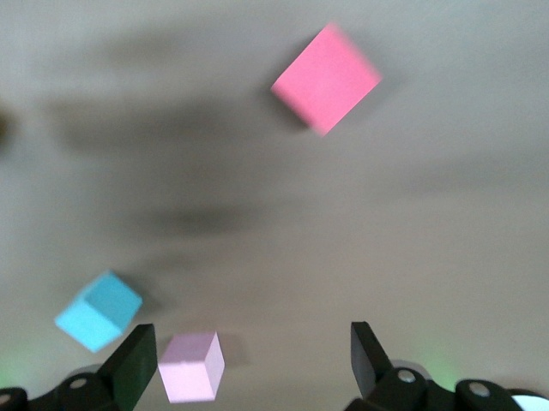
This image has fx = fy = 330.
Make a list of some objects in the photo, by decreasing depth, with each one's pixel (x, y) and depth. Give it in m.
- light purple cube: [191, 366], 0.414 m
- blue cube: [103, 310], 0.384 m
- pink cube: [331, 75], 0.257 m

